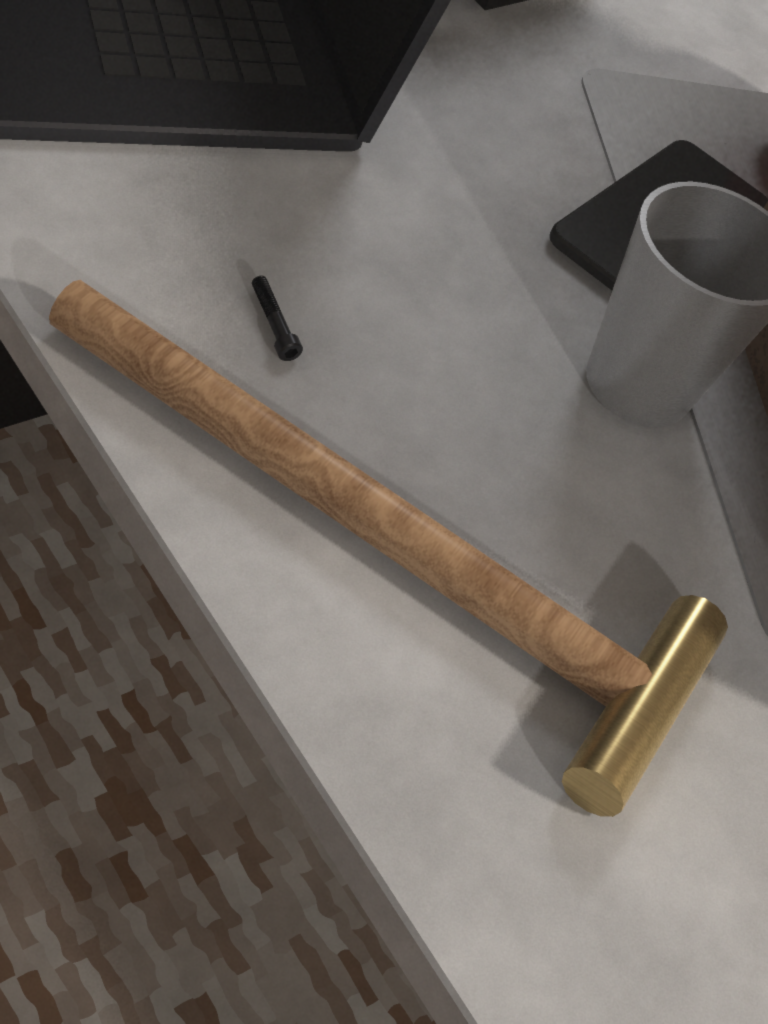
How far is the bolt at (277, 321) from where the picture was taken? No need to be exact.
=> About 0.70 m
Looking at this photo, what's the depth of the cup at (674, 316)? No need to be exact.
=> About 0.67 m
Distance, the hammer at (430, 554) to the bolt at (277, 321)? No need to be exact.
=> About 0.15 m
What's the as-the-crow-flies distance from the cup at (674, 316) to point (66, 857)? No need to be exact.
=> About 0.86 m
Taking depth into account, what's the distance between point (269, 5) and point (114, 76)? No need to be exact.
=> About 0.12 m
